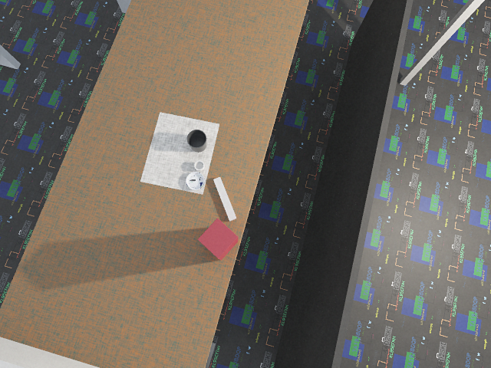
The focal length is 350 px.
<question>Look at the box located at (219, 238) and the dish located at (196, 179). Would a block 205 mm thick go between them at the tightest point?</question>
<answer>nope</answer>
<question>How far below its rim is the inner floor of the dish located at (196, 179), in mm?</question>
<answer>9</answer>
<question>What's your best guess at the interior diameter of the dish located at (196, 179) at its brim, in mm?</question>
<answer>58</answer>
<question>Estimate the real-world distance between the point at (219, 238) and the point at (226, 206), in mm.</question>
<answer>216</answer>
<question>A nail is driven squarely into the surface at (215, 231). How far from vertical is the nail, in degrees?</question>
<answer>0</answer>
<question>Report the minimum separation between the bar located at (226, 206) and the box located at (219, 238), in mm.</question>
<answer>30</answer>
